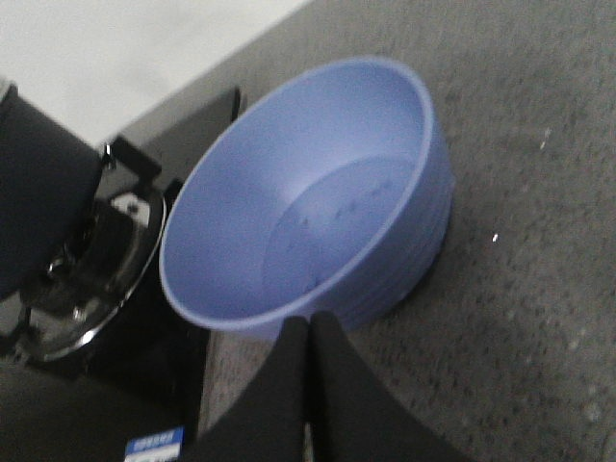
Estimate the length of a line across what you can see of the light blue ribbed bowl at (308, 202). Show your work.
True size ≈ 13.6 cm
Opposite edges: (161, 250), (448, 163)
Size in the image = √((448 - 161)² + (250 - 163)²) = 300 px
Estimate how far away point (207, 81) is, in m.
0.558
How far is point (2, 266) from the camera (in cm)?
31.3
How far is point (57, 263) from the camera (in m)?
0.338
